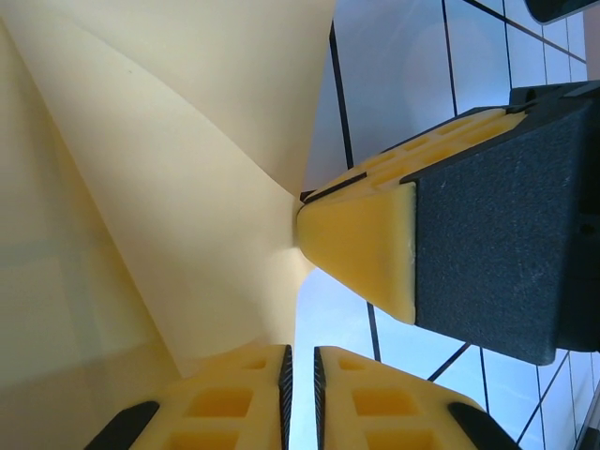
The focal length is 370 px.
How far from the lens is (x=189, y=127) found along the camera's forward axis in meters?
0.094

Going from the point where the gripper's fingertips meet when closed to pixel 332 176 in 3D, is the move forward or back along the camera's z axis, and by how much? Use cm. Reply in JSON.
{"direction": "forward", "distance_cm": 4.4}

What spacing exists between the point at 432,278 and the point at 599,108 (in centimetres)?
4.9

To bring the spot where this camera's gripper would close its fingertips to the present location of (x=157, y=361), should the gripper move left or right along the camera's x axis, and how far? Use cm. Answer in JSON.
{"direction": "left", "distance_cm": 3.7}

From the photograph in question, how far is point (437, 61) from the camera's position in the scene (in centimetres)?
19.6

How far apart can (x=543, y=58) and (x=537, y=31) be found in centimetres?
2.5

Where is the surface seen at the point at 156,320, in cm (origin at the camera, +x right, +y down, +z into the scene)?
(-3.5, 2.3, 9.1)

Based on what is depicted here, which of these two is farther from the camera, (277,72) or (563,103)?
(277,72)

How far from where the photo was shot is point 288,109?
0.124m

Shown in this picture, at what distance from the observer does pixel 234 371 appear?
75 millimetres

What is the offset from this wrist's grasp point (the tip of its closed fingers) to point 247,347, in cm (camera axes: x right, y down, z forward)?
(-1.6, 0.0, 1.0)

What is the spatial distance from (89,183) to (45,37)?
0.103ft

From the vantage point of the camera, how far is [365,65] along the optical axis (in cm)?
15.3

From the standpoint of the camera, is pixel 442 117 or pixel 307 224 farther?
pixel 442 117

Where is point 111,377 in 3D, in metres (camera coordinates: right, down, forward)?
(-0.043, 0.035, 0.085)

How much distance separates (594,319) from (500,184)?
0.043 metres

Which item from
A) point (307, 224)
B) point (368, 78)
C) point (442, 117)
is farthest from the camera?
point (442, 117)

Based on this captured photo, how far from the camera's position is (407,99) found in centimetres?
17.4

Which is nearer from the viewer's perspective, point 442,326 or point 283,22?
point 442,326

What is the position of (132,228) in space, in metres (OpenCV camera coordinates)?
(-0.038, 0.000, 0.084)

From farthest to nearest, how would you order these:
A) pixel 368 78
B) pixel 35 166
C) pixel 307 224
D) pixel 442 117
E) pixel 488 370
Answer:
pixel 488 370 → pixel 442 117 → pixel 368 78 → pixel 307 224 → pixel 35 166

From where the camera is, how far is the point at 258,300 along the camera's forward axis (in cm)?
10.7

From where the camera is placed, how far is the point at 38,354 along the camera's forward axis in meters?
0.076

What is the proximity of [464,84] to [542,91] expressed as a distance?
0.371 ft

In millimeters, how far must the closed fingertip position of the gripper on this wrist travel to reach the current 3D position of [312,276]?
40

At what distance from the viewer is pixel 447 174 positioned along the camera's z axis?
0.077 m

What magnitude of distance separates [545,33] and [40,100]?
41.5 cm
